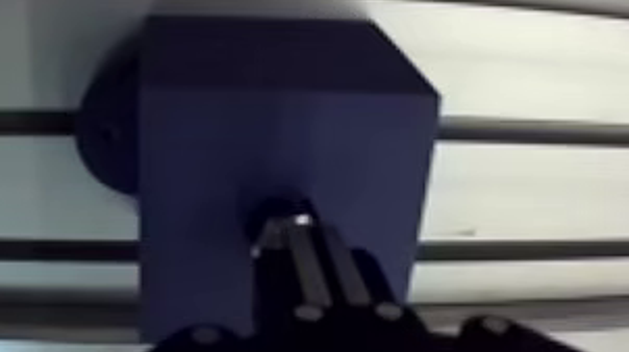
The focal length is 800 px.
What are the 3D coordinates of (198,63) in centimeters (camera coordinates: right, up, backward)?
(-3.0, 2.9, -20.5)

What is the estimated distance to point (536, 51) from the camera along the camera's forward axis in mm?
274

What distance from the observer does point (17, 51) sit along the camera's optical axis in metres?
0.24

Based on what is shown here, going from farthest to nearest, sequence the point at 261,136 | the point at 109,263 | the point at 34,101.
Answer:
the point at 109,263 > the point at 34,101 > the point at 261,136

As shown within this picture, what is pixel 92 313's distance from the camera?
0.29 metres

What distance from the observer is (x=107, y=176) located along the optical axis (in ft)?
0.83

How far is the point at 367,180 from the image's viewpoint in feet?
0.67

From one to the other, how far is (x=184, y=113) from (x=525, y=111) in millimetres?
144

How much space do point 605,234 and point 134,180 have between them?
189mm

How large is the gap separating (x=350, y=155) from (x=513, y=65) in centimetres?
10.2

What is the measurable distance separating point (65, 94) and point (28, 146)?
2.3cm

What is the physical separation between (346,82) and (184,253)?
0.197 ft

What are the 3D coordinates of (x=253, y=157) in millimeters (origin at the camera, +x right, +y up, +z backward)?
(-15, 5, -196)

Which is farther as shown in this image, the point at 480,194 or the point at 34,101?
the point at 480,194

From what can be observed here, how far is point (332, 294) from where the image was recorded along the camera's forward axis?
15.0 centimetres

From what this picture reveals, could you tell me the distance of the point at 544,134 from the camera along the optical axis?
11.60 inches

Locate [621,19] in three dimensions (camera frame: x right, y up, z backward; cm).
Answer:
(11.4, 5.6, -27.5)

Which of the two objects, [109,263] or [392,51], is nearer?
[392,51]

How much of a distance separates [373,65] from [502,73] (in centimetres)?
7.9

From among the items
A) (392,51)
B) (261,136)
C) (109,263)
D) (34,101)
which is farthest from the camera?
(109,263)

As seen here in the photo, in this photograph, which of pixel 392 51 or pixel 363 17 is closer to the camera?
pixel 392 51

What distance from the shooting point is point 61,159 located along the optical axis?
0.26 metres

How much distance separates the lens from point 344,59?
218 millimetres
